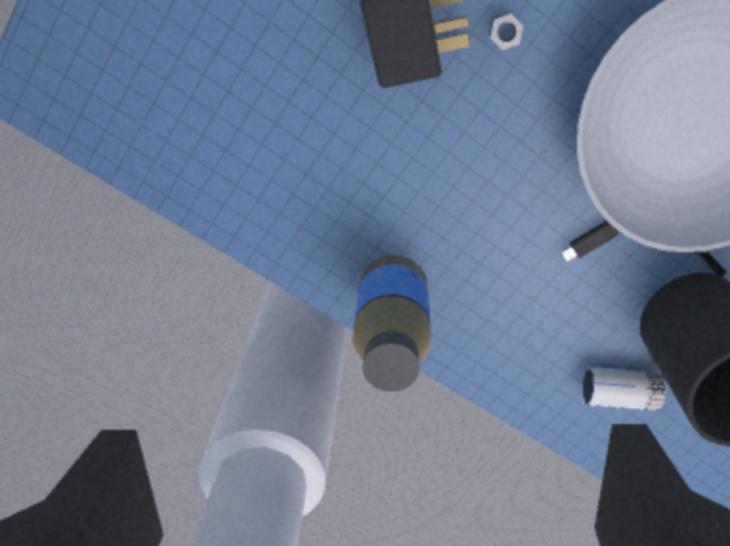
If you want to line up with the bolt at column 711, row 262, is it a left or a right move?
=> Right.
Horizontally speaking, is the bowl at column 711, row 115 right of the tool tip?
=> Yes.
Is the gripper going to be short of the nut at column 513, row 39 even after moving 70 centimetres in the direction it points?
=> No.
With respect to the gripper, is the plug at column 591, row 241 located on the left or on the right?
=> Right.
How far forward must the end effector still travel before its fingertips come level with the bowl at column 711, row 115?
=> 31.6 centimetres.
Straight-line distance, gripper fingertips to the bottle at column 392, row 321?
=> 26.4 centimetres.
